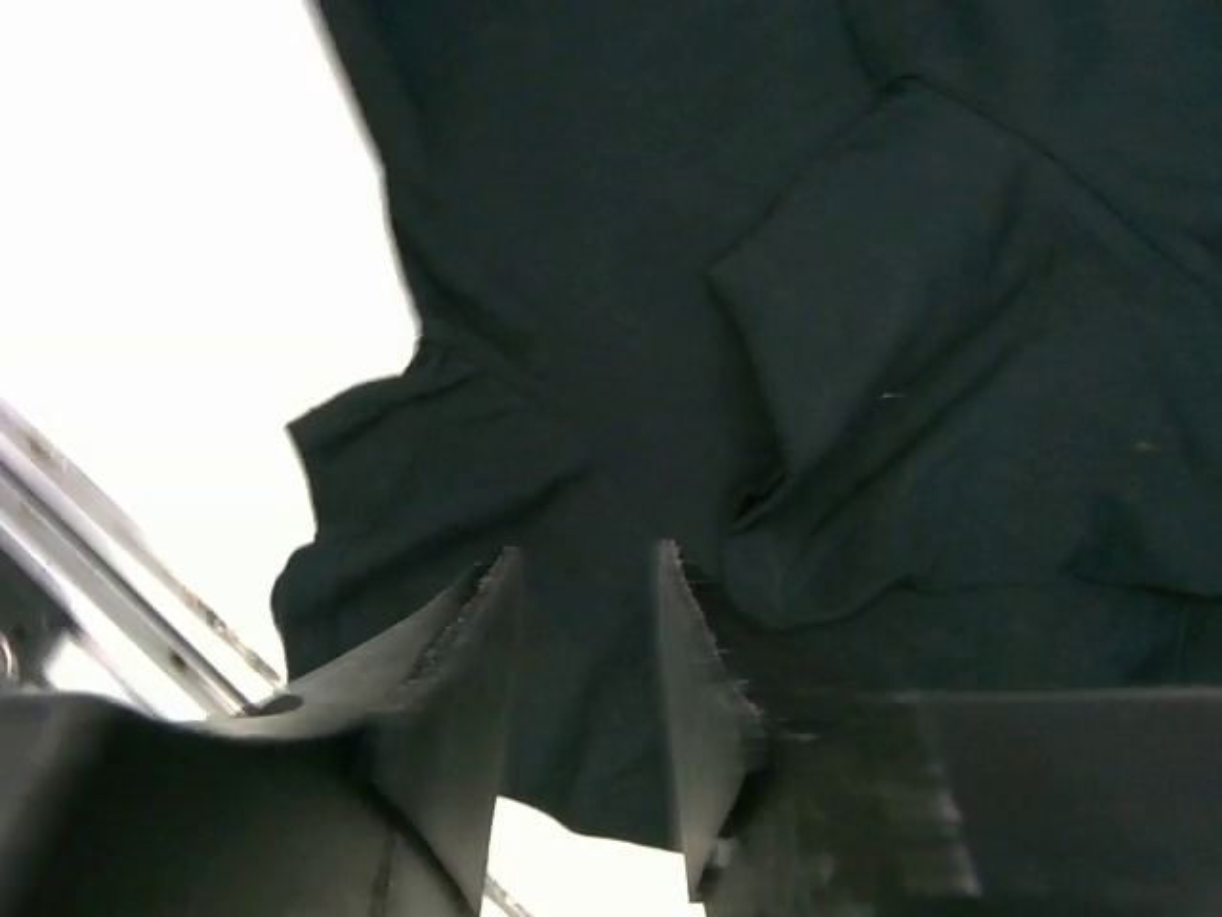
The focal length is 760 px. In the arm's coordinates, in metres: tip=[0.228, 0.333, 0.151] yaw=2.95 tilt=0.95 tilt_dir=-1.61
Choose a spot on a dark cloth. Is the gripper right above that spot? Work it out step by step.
Dark cloth: pixel (825, 295)
Going straight down, the gripper lands at: (675, 537)
Offset right in the picture ≈ 0.053 m
Offset up in the picture ≈ 0.079 m
Picture right, in the arm's axes = (cos(yaw), sin(yaw)) = (cos(2.95), sin(2.95)) = (-0.982, 0.190)
Picture up, in the arm's axes = (-sin(yaw), cos(yaw)) = (-0.190, -0.982)
Move = offset right * picture right + offset up * picture up = 0.053 * (-0.982, 0.190) + 0.079 * (-0.190, -0.982) = (-0.067, -0.068) m
New position = tip + move = (0.228, 0.333) + (-0.067, -0.068) = (0.161, 0.265) m
Length of the move = sqrt((-0.067)^2 + (-0.068)^2) = 0.095 m
Lined up (within 0.02 m)? 0.095 >= 0.02, so no
